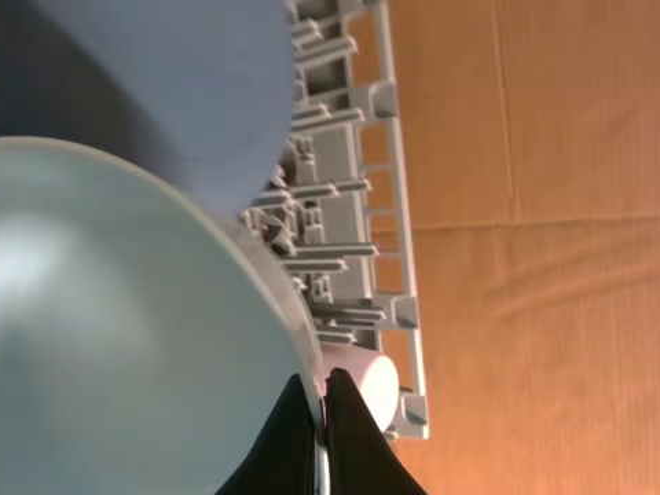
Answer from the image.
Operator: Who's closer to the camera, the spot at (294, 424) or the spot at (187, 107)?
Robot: spot at (294, 424)
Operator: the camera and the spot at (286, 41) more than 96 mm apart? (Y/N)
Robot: Y.
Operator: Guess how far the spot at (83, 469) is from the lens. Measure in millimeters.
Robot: 137
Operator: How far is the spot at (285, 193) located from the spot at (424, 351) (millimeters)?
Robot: 299
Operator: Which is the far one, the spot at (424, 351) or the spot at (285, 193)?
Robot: spot at (424, 351)
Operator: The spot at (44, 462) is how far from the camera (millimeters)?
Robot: 134
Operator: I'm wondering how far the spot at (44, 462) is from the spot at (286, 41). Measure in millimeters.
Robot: 208
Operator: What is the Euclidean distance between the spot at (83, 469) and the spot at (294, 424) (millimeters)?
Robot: 107
